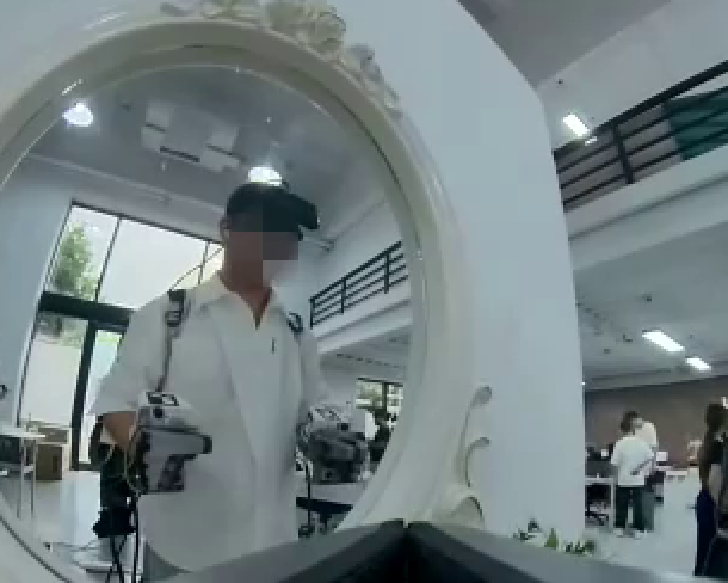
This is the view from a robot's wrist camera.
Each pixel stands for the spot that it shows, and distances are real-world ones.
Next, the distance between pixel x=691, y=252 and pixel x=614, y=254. 0.65 m
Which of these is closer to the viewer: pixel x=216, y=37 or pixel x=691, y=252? pixel x=216, y=37
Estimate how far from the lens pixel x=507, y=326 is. 0.52 m
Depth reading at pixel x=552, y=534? 0.28 m
